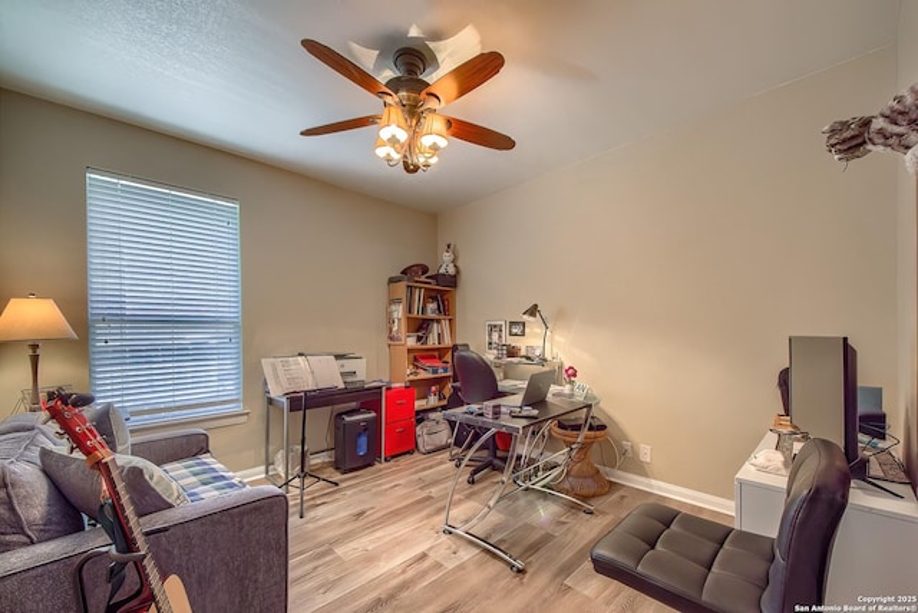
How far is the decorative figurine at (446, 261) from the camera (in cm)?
431.2
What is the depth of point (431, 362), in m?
4.188
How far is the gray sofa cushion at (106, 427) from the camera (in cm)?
201.8
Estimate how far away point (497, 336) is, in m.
3.941
